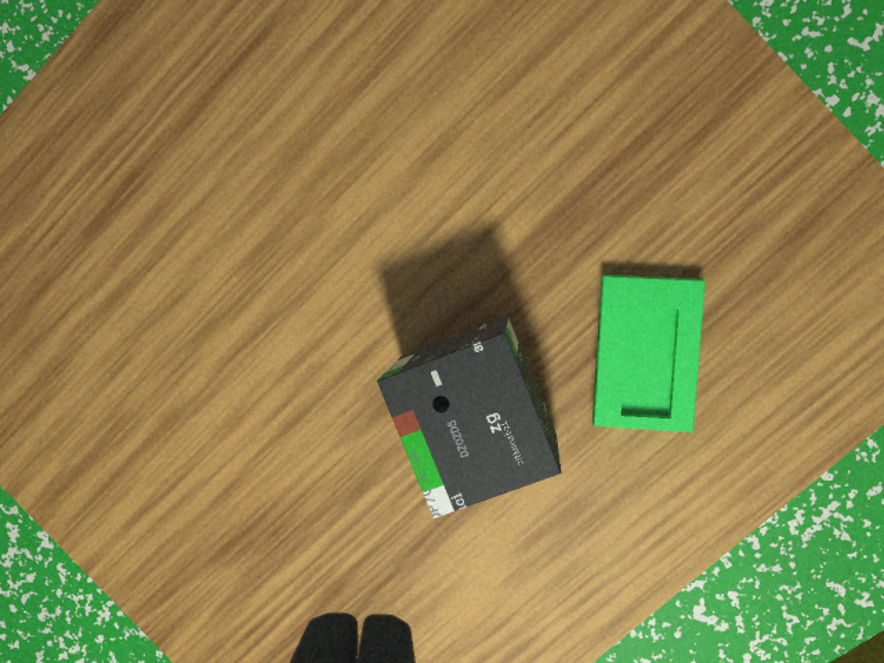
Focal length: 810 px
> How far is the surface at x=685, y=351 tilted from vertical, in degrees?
90
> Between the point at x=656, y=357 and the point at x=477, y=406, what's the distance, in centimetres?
9.9
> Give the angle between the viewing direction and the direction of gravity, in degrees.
10
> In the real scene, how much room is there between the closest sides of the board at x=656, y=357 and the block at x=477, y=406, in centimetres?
1.8
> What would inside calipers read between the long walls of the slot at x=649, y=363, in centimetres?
2.2
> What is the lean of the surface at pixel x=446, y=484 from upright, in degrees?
90
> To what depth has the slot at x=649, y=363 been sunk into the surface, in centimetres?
0.6
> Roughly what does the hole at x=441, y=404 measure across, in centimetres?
0.7
